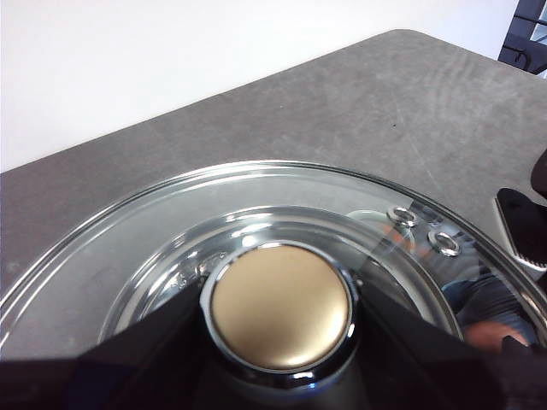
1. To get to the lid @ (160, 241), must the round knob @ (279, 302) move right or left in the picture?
Left.
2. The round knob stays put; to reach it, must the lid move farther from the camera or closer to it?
Closer.
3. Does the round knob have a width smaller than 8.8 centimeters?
Yes.
